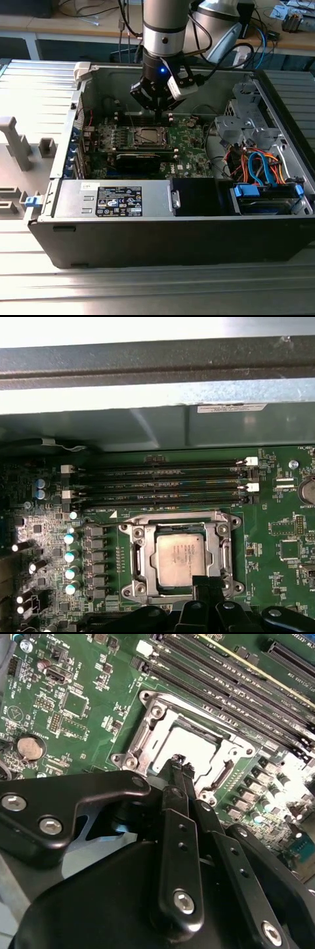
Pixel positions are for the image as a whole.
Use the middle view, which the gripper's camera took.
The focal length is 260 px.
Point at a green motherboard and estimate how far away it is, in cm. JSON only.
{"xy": [287, 540], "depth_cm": 22.0}
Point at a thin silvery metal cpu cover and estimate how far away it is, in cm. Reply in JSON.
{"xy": [137, 562], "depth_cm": 21.5}
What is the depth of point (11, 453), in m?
0.20
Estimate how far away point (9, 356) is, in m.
0.07
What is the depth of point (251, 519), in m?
0.22
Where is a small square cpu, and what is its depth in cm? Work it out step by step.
Position in the image: (182, 559)
Edge pixels: (177, 533), (179, 586)
Size in pixels = √((179 − 177)² + (586 − 533)²) = 53 px
True size ≈ 4.4 cm
Depth = focal length × true size / size in pixels = 260 × 4.4 / 53 = 21.6 cm
